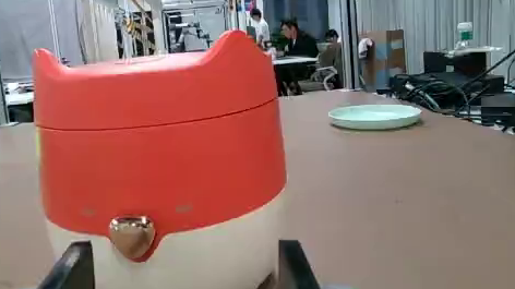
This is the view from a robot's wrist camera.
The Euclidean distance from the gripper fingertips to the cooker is 84 mm.
